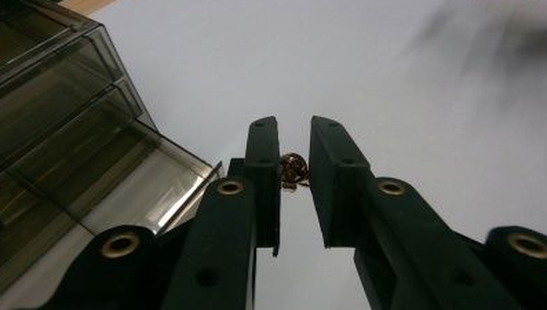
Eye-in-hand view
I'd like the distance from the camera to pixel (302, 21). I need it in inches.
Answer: 13.1in
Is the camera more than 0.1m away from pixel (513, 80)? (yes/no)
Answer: yes
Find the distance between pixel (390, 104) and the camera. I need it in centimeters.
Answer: 26.3cm
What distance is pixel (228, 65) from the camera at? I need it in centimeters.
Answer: 29.5cm
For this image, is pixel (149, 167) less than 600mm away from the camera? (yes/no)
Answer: yes
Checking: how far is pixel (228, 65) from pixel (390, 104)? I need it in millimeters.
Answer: 157mm
